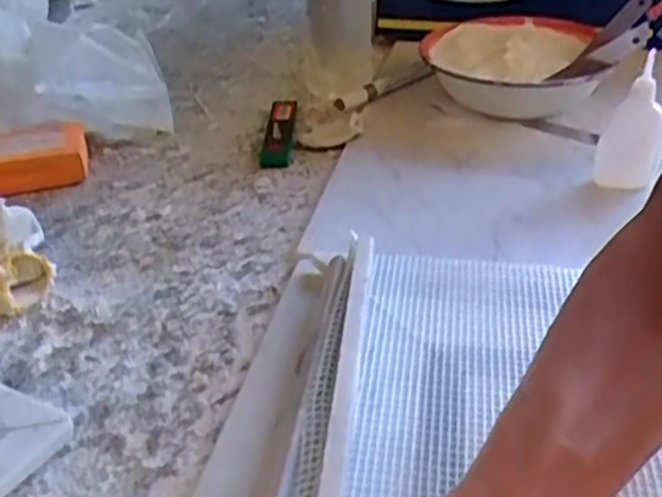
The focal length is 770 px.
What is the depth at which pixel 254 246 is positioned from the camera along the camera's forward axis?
531 millimetres

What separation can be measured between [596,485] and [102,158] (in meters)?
0.51

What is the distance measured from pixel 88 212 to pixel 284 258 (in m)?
0.17

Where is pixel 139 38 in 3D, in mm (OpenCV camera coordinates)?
(-204, -224, 809)

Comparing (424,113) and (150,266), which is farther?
(424,113)

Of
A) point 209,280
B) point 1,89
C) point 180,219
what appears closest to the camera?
point 209,280

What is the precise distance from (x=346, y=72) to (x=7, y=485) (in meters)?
0.47

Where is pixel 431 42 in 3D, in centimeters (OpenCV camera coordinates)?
(8.8, -18.1, 67.8)

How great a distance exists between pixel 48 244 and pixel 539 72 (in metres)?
0.41

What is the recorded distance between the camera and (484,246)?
1.653 feet

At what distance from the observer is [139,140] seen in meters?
0.66

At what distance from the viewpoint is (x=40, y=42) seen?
638 mm

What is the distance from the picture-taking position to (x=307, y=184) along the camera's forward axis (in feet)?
1.96

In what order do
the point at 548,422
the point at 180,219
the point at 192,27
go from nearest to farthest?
1. the point at 548,422
2. the point at 180,219
3. the point at 192,27

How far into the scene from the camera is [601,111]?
2.159 ft

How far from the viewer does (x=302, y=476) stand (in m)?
0.33

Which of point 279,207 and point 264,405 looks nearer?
point 264,405

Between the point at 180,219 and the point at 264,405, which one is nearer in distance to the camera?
the point at 264,405

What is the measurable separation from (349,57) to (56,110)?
26.6cm

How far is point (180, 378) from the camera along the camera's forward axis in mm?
429

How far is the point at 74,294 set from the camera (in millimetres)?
494

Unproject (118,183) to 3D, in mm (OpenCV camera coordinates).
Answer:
(-170, -52, 606)

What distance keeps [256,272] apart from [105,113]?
250 mm
